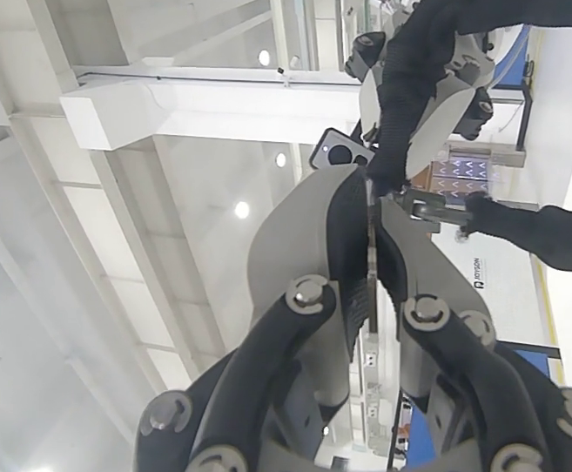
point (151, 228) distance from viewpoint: 5.546 m
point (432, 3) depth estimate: 0.148 m
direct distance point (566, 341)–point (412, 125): 0.601 m
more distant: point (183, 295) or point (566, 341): Point (183, 295)
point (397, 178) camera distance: 0.160 m
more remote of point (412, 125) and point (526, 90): Point (526, 90)
